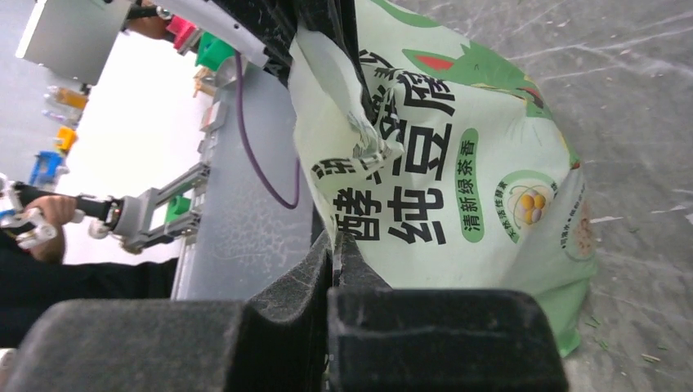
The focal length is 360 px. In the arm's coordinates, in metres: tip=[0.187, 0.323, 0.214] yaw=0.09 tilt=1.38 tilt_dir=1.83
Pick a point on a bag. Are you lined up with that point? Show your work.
Bag: pixel (449, 184)
Going straight down, the gripper lands at: (516, 298)
Gap right in the picture ≈ 0.034 m (measured in the arm's xy plane; from this camera angle, the point appears left of the landing spot)
Gap up in the picture ≈ 0.030 m
Picture right, in the arm's axes = (cos(yaw), sin(yaw)) = (cos(0.09), sin(0.09)) = (0.996, 0.090)
Picture up, in the arm's axes = (-sin(yaw), cos(yaw)) = (-0.090, 0.996)
Move = gap right × picture right + gap up × picture up = 0.034 × (0.996, 0.090) + 0.030 × (-0.090, 0.996) = (0.031, 0.033) m
Goal = tip + move = (0.187, 0.323) + (0.031, 0.033) = (0.218, 0.356) m
Length of the move = √(0.031² + 0.033²) = 0.045 m
Lined up (within 0.02 m)? 0.045 ≥ 0.02, so no
